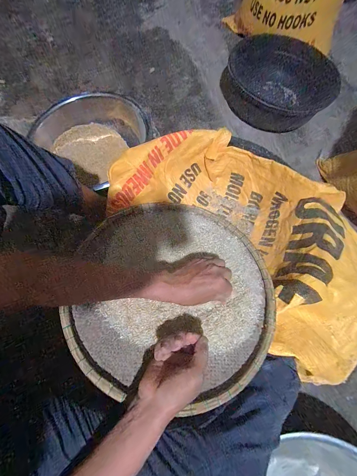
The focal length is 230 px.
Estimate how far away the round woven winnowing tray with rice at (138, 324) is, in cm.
44.1
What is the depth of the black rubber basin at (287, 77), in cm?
85.2
